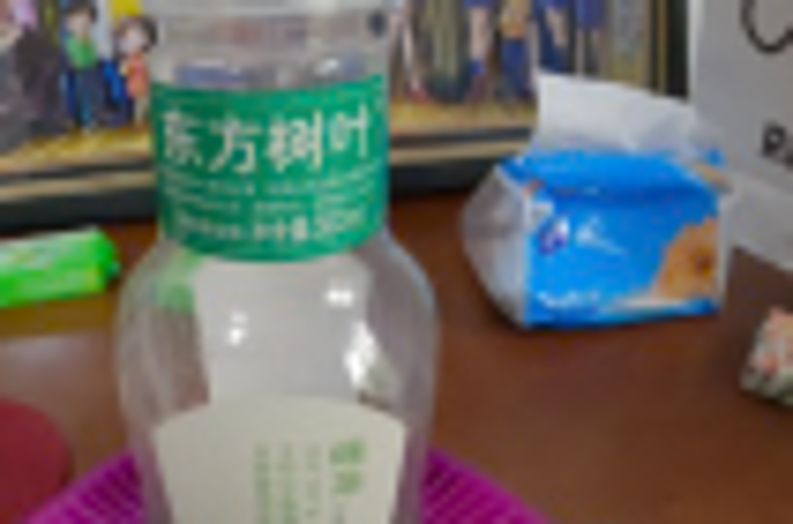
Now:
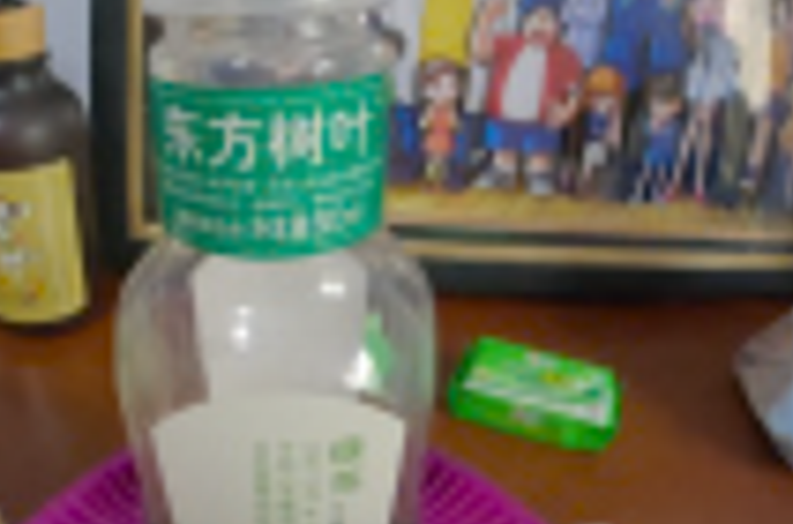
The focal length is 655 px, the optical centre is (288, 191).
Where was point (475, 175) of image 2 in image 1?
hidden
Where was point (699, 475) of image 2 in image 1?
hidden
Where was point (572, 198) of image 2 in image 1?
hidden
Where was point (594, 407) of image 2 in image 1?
hidden
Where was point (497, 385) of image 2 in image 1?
hidden
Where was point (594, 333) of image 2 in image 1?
hidden
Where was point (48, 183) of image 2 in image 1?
out of view
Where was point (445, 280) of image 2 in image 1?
hidden
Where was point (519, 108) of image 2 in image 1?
hidden
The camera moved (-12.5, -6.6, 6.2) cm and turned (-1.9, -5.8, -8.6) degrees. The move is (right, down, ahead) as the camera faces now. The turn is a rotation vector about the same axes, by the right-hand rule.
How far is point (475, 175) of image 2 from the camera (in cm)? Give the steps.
In image 1: hidden, so can't triangulate
Depth by eye ≈ 36.5 cm
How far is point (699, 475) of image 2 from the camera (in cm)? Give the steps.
In image 1: hidden, so can't triangulate
Depth by eye ≈ 25.2 cm
